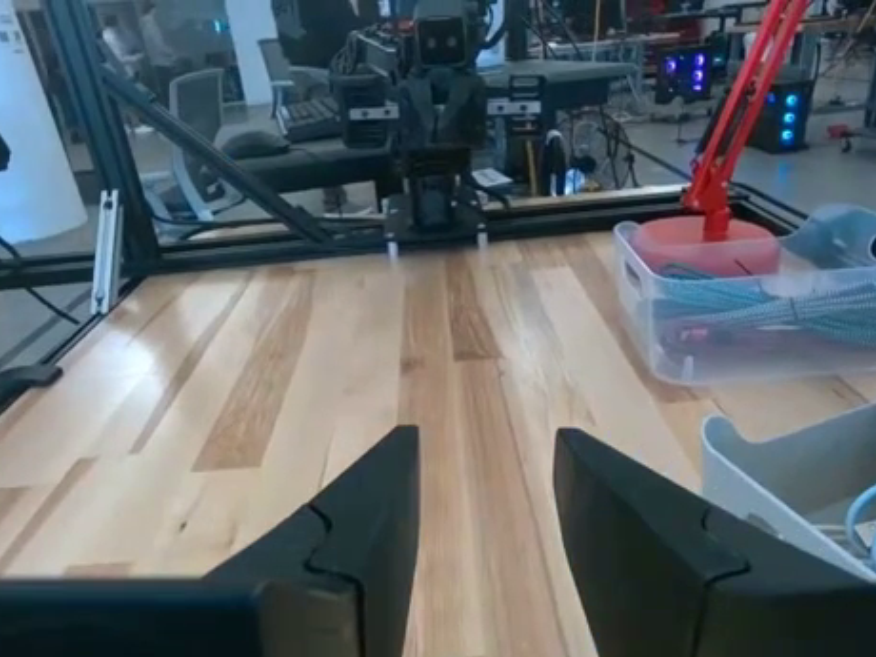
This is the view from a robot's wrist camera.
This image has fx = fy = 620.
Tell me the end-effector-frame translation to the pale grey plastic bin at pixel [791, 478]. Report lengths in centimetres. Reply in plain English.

The move that takes the tool tip to the pale grey plastic bin at pixel [791, 478], in its own frame, is 15.9 centimetres to the right, 10.4 centimetres down and 15.3 centimetres forward.

